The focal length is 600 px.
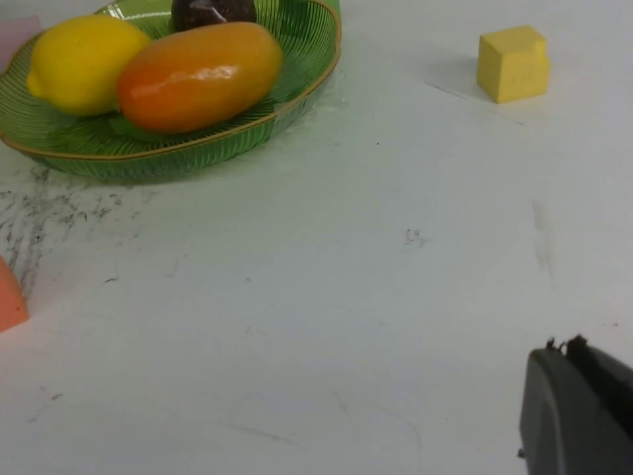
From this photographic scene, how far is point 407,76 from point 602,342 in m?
0.25

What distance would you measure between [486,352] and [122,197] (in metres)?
0.24

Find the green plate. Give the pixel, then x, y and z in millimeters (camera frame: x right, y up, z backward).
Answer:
[59, 141], at (-173, 65, -410)

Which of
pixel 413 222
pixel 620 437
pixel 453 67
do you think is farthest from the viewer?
pixel 453 67

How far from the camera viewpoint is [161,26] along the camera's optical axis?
495 millimetres

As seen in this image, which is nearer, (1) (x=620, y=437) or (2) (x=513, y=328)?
(1) (x=620, y=437)

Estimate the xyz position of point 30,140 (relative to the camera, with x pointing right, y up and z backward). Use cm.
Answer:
(-18.6, 6.3, -39.7)

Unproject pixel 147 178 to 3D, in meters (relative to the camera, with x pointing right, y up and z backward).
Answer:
(-0.108, 0.038, -0.386)

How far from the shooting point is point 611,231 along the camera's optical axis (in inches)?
11.83

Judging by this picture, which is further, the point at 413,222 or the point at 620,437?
the point at 413,222

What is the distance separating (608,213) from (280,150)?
0.20 metres

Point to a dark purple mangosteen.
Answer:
[211, 12]

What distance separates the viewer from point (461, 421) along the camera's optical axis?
0.776ft

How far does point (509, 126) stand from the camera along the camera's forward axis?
37.7 cm

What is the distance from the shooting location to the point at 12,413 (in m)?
0.27

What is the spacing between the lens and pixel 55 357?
0.29 metres

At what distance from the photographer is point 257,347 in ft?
0.91

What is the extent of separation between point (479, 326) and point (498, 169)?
4.58 inches

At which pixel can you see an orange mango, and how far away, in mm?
[198, 75], 361 mm

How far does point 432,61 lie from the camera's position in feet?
1.47

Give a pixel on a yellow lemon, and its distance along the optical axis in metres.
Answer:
(83,63), 0.382 metres
